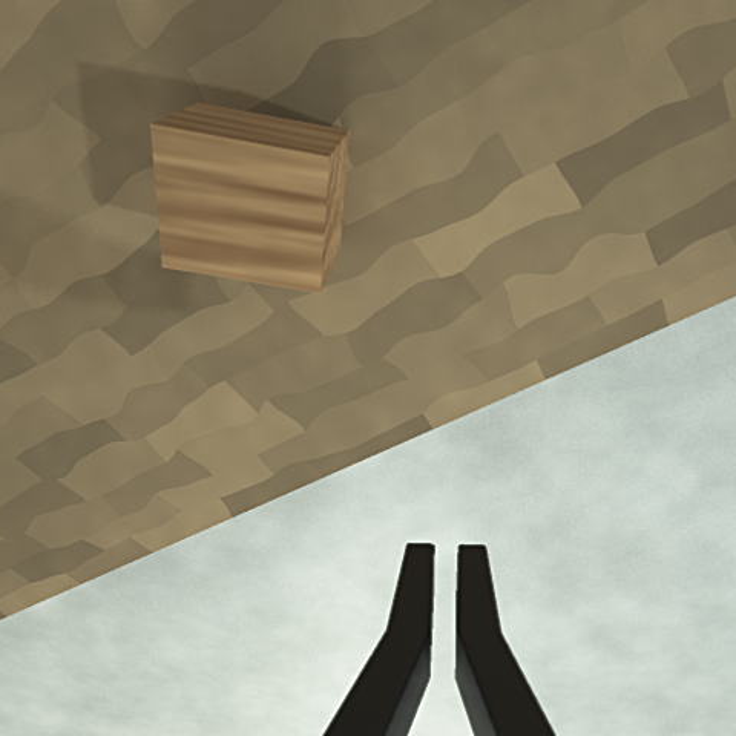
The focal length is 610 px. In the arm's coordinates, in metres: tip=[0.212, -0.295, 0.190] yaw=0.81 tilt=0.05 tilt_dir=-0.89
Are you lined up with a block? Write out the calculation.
Block: pixel (249, 195)
Spot straight below the gripper: (453, 344)
Error right in the picture ~ -0.052 m
Error up in the picture ~ 0.059 m
Picture right, in the arm's axes = (cos(yaw), sin(yaw)) = (cos(0.81), sin(0.81)) = (0.689, 0.724)
Picture up, in the arm's axes = (-sin(yaw), cos(yaw)) = (-0.724, 0.689)
Move = error right * picture right + error up * picture up = -0.052 * (0.689, 0.724) + 0.059 * (-0.724, 0.689) = (-0.079, 0.003) m
New position = tip + move = (0.212, -0.295) + (-0.079, 0.003) = (0.133, -0.292) m
Length of the move = sqrt((-0.079)**2 + 0.003**2) = 0.079 m
Lined up (within 0.02 m)? 0.079 >= 0.02, so no
